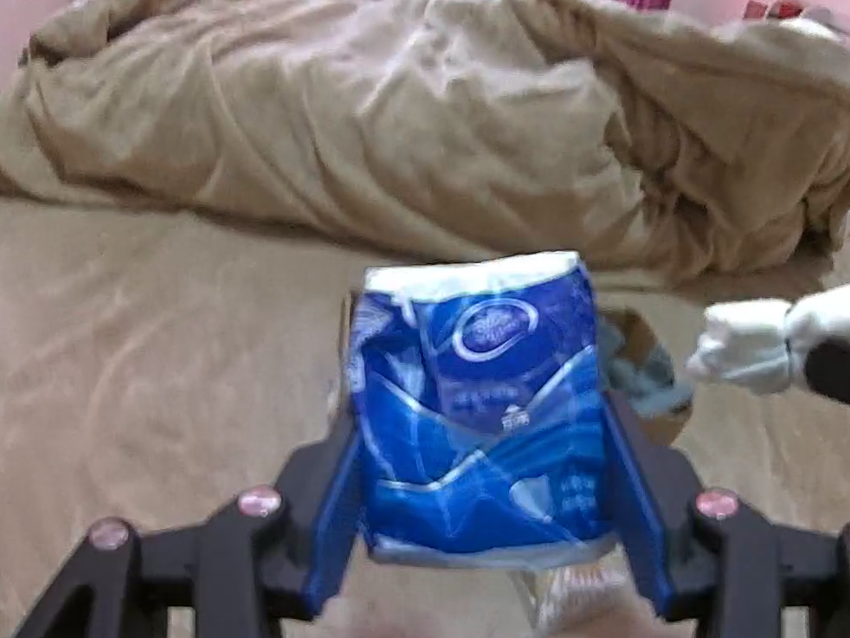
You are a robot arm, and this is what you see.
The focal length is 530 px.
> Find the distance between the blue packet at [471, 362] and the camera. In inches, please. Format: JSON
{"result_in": 4.5}
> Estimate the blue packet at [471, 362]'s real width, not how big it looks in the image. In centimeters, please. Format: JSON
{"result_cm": 5.2}
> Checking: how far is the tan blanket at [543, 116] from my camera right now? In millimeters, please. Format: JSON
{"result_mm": 538}
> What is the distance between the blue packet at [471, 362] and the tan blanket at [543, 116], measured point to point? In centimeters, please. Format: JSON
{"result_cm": 46.5}
